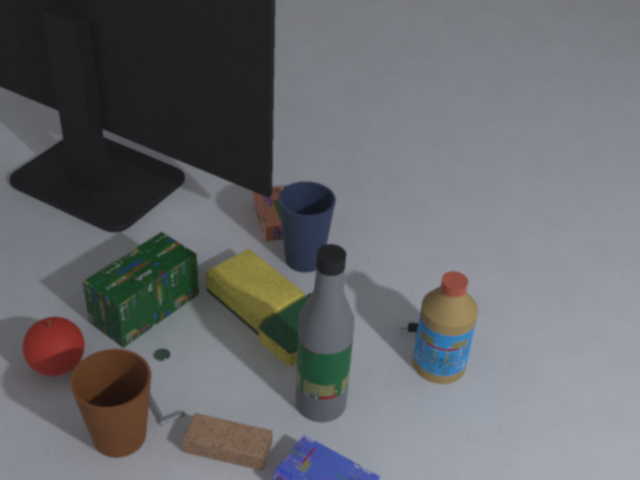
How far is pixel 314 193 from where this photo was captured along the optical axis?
123.8cm

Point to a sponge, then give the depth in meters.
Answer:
(251, 288), 1.176 meters

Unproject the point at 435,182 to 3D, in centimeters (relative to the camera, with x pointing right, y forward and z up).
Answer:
(17.7, 142.4, 8.8)

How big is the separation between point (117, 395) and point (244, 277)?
0.238 meters

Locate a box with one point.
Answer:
(141, 288)

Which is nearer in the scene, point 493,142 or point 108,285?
point 108,285

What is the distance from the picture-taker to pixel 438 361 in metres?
1.089

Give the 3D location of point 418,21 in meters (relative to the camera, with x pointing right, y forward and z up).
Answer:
(0.194, 1.828, 0.431)

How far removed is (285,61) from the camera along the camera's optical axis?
168.4 centimetres

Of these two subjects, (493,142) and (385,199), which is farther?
(493,142)

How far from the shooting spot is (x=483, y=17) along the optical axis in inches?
72.98

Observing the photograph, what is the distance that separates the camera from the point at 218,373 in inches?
43.71

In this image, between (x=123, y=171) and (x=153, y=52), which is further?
(x=123, y=171)

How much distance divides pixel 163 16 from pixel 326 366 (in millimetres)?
470

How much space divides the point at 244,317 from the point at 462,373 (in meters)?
0.279

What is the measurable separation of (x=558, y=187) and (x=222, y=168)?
53.8 centimetres

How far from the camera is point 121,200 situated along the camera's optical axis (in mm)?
1338

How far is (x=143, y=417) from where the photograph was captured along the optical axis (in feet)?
3.244

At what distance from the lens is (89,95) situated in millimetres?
1253
